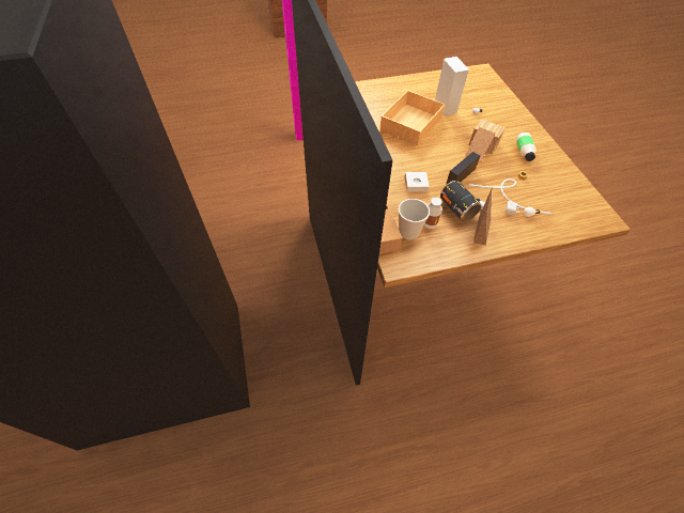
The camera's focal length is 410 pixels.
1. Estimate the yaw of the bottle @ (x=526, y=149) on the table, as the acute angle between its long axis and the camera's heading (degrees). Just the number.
0
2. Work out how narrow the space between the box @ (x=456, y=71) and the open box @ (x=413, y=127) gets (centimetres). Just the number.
1.8
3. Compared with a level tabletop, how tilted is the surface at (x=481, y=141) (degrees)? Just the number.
49
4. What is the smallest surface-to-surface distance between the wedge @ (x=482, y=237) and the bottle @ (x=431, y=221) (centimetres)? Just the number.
11.2
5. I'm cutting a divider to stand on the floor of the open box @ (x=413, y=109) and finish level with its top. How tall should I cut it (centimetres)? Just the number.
5.6
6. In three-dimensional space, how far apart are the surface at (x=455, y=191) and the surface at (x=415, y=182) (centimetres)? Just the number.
15.2
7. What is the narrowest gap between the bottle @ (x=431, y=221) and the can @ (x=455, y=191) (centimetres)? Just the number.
4.8
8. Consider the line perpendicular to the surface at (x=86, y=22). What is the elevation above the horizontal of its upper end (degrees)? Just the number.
0
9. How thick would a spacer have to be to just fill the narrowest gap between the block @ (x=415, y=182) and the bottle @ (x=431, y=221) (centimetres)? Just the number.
10.7
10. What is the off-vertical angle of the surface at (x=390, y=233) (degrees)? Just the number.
89
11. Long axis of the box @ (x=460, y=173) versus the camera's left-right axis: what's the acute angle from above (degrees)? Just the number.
46
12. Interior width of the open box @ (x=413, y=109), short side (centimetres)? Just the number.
14.9
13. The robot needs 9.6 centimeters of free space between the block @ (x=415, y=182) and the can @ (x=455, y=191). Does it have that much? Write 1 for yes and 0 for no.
0
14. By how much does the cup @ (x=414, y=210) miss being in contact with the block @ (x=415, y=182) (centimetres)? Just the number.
12.8
